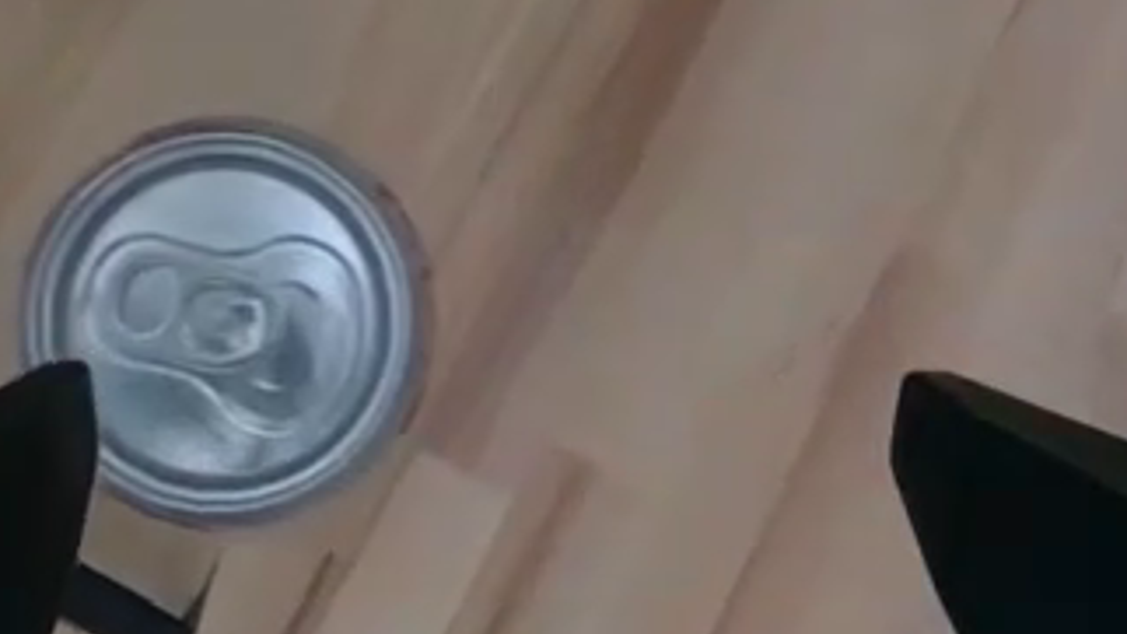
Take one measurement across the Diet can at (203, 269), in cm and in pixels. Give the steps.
Actual size ≈ 5.7 cm
Opposite edges: (128, 153), (341, 482)
Size in the image = sqrt((341 - 128)^2 + (482 - 153)^2) = 392 px
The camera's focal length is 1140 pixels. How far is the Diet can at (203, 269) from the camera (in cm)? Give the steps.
Distance from the camera = focal length * actual size / size in the image = 1140 * 5.7 / 392 = 16.6 cm
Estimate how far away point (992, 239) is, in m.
0.465
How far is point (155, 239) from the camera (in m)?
0.164
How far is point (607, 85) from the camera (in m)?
0.453
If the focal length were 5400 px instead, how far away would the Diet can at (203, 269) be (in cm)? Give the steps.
Distance from the camera = focal length * actual size / size in the image = 5400 * 5.7 / 392 = 78.5 cm
